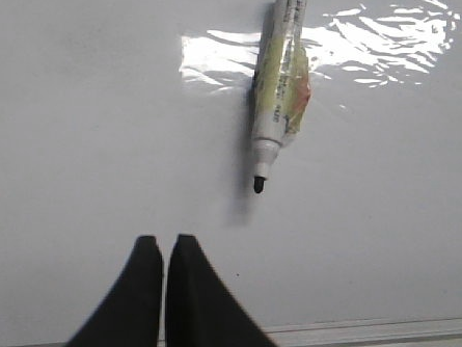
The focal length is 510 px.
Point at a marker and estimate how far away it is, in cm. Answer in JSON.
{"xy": [281, 74], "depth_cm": 25.6}
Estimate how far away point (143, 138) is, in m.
0.270
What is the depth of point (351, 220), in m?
0.259
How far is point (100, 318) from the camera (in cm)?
7.8
